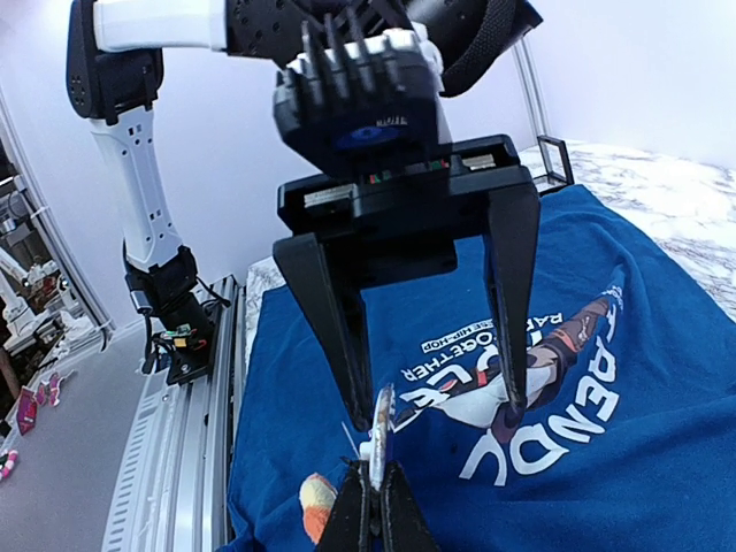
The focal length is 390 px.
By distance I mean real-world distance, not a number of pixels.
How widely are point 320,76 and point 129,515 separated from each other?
0.389 m

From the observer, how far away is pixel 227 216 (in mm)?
694

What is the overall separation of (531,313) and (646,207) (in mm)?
246

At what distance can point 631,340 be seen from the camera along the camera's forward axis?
0.242 m

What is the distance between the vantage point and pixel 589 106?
2.074 ft

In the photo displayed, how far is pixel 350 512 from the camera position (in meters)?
0.068

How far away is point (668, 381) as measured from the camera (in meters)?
0.199

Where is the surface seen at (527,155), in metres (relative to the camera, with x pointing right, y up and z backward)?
(0.313, 0.236, -0.717)

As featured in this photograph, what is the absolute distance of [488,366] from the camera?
0.284 m

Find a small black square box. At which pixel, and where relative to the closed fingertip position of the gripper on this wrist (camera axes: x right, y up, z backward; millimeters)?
(554, 155), offset (272, 228, -427)

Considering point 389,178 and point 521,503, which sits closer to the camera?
point 389,178

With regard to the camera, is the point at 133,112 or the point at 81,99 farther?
the point at 133,112

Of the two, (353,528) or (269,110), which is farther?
(269,110)

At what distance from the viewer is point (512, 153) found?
142mm

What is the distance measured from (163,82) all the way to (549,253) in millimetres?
661

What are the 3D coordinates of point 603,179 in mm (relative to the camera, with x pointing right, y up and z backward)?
(348, 141, -505)

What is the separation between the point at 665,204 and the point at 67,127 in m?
0.948

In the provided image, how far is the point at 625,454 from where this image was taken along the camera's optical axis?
0.172 m
